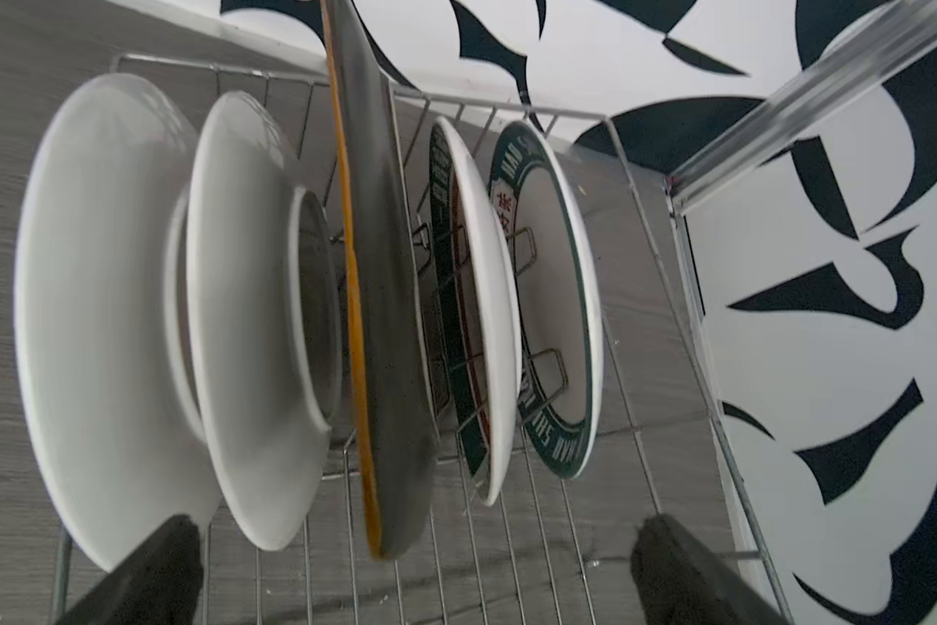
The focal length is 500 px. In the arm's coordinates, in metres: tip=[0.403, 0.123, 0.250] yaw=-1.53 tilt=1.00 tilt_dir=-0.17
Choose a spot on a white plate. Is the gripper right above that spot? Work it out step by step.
White plate: at (91, 307)
Spot straight below the gripper: (374, 542)
Error right in the image ≈ -0.085 m
Error up in the image ≈ 0.060 m
Image right, in the arm's axes = (cos(yaw), sin(yaw)) = (cos(-1.53), sin(-1.53)) = (0.041, -0.999)
Image up, in the arm's axes = (-sin(yaw), cos(yaw)) = (0.999, 0.041)
Move = error right · image right + error up · image up = -0.085 · (0.041, -0.999) + 0.060 · (0.999, 0.041) = (0.056, 0.087) m
Target = tip + move = (0.403, 0.123) + (0.056, 0.087) = (0.459, 0.210) m
Length of the move = √(0.056² + 0.087²) = 0.103 m
Lined up (within 0.02 m)? 0.103 ≥ 0.02, so no
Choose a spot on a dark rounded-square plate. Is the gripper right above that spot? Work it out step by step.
Dark rounded-square plate: at (386, 307)
Spot straight below the gripper: (374, 542)
Error right in the image ≈ -0.001 m
Error up in the image ≈ 0.057 m
Image right, in the arm's axes = (cos(yaw), sin(yaw)) = (cos(-1.53), sin(-1.53)) = (0.041, -0.999)
Image up, in the arm's axes = (-sin(yaw), cos(yaw)) = (0.999, 0.041)
Move = error right · image right + error up · image up = -0.001 · (0.041, -0.999) + 0.057 · (0.999, 0.041) = (0.057, 0.003) m
Target = tip + move = (0.403, 0.123) + (0.057, 0.003) = (0.460, 0.126) m
Length of the move = √(0.057² + 0.003²) = 0.057 m
Lined up (within 0.02 m)? 0.057 ≥ 0.02, so no
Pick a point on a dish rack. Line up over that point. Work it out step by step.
Dish rack: at (500, 574)
Spot straight below the gripper: (374, 542)
Error right in the image ≈ 0.135 m
Error up in the image ≈ -0.017 m
Image right, in the arm's axes = (cos(yaw), sin(yaw)) = (cos(-1.53), sin(-1.53)) = (0.041, -0.999)
Image up, in the arm's axes = (-sin(yaw), cos(yaw)) = (0.999, 0.041)
Move = error right · image right + error up · image up = 0.135 · (0.041, -0.999) + (-0.017) · (0.999, 0.041) = (-0.011, -0.136) m
Target = tip + move = (0.403, 0.123) + (-0.011, -0.136) = (0.392, -0.013) m
Length of the move = √((-0.011)² + (-0.136)²) = 0.136 m
Lined up before the move (within 0.02 m)? 0.136 ≥ 0.02, so no
